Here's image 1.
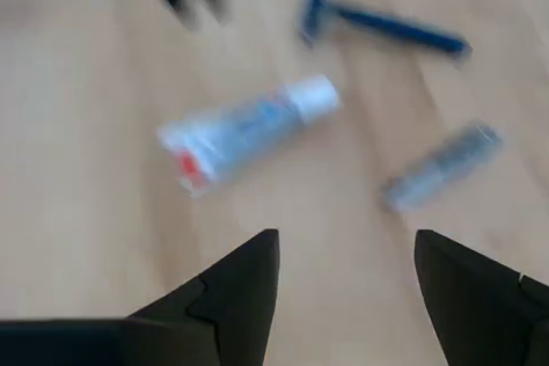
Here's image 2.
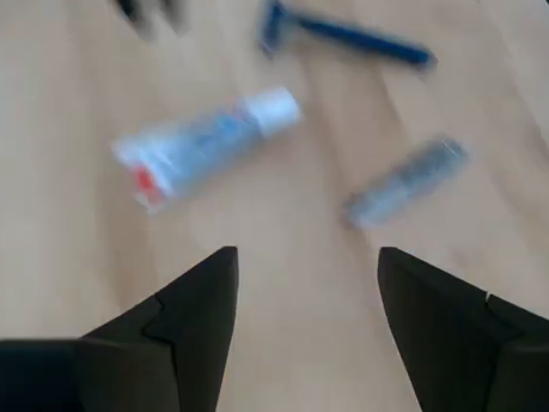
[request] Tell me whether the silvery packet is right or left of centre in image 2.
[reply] Right
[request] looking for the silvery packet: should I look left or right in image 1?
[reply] Right
